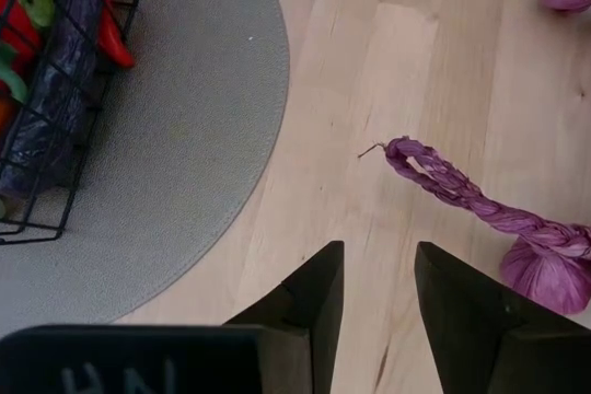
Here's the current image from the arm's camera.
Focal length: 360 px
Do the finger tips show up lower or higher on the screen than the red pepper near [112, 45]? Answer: lower
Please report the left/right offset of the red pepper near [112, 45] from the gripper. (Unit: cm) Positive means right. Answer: -17.7
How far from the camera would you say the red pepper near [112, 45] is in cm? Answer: 24.8
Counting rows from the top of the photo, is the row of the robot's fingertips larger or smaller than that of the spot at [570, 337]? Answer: smaller
